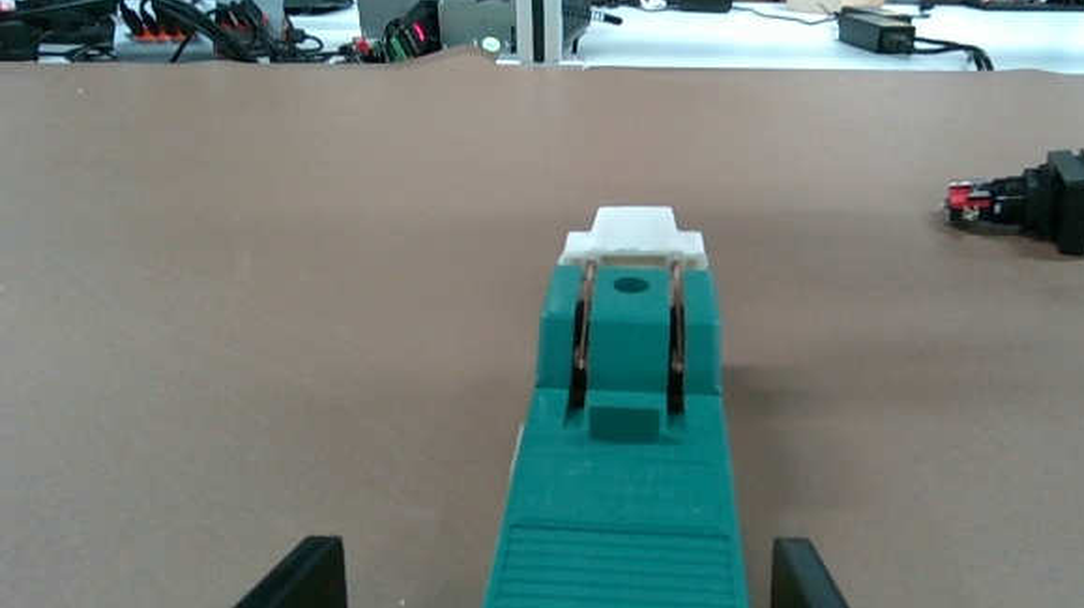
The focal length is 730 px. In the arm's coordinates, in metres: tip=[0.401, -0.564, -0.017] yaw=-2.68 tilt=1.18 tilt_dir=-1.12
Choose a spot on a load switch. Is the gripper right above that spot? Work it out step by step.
Load switch: at (628, 483)
Where the gripper would land: (559, 577)
Gap right in the image ≈ 0.014 m
Gap up in the image ≈ -0.008 m (measured in the arm's xy plane; from this camera angle, the point appears above the landing spot)
Image right, in the arm's axes = (cos(yaw), sin(yaw)) = (cos(-2.68), sin(-2.68)) = (-0.895, -0.445)
Image up, in the arm's axes = (-sin(yaw), cos(yaw)) = (0.445, -0.895)
Move = gap right · image right + gap up · image up = 0.014 · (-0.895, -0.445) + (-0.008) · (0.445, -0.895) = (-0.016, 0.001) m
Target = tip + move = (0.401, -0.564) + (-0.016, 0.001) = (0.385, -0.563) m
Distance to move = √((-0.016)² + 0.001²) = 0.016 m
Lined up (within 0.02 m)? 0.016 < 0.02, so yes
